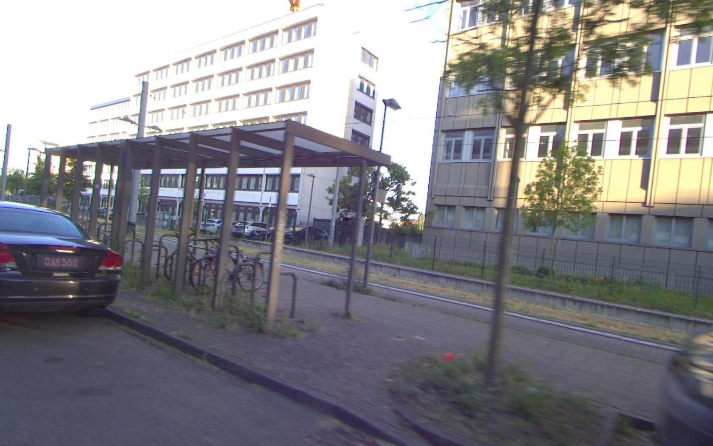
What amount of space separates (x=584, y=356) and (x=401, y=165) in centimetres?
2714

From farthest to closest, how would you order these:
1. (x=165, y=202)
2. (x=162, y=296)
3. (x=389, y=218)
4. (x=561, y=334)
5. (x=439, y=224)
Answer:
(x=165, y=202)
(x=389, y=218)
(x=439, y=224)
(x=561, y=334)
(x=162, y=296)

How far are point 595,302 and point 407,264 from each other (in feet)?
33.5

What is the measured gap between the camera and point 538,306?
48.2 ft

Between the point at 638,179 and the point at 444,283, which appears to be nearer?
the point at 444,283

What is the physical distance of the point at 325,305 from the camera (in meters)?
7.96

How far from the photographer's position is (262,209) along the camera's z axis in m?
47.0

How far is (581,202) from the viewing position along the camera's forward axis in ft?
66.8

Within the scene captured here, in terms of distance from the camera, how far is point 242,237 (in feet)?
101

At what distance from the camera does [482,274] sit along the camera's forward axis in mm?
21237

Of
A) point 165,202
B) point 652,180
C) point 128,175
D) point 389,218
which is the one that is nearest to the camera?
point 128,175

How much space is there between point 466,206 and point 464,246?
2720mm

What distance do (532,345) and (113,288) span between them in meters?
6.05

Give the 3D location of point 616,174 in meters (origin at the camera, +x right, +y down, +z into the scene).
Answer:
(14.84, -2.67, 24.38)

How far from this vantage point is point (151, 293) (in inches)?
291

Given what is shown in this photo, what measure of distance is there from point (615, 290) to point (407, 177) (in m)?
14.8

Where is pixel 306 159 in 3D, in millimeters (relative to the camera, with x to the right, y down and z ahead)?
(-905, -1092, 7500)

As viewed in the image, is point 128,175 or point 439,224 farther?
point 439,224

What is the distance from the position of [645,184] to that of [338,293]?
71.2 feet

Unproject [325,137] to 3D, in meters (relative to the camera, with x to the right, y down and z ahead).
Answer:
(-0.45, -1.18, 6.11)

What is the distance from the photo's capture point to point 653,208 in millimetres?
23089

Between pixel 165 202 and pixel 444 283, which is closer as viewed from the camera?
pixel 444 283

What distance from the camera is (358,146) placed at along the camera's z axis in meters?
6.76
